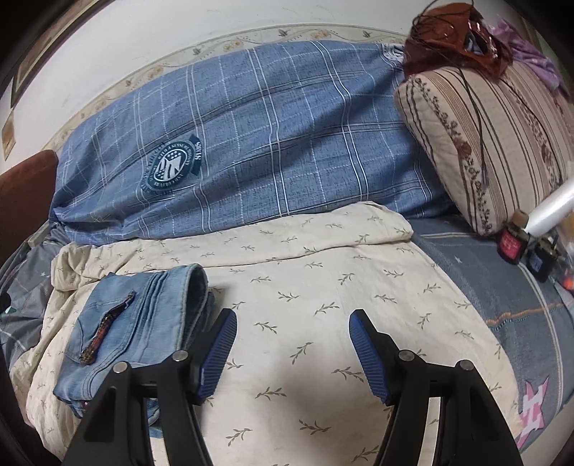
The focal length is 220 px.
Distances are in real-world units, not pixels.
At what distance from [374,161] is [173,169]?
41.4cm

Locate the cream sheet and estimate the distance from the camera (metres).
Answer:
(323,286), 0.258 metres

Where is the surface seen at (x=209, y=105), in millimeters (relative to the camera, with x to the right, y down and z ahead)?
(-178, -323, 378)

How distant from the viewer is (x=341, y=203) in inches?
15.85

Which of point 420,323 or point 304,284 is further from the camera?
point 304,284

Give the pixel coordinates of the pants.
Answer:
(136, 322)

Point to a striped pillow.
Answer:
[494,136]

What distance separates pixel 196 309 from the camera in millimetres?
219

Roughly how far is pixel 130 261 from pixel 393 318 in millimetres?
512

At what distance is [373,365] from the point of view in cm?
7.8

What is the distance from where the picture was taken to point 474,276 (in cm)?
23.1

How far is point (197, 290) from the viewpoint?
23.4 cm

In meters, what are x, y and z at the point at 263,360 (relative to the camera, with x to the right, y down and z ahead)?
(-0.027, 0.107, 0.201)

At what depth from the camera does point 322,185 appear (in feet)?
1.328

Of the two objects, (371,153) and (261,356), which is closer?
(261,356)

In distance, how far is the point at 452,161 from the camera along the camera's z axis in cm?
26.1

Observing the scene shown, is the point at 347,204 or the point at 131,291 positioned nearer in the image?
the point at 131,291

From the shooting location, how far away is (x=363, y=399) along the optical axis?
0.148 meters

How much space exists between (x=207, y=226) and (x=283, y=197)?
161 mm

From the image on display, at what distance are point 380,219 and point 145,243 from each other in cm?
49.5
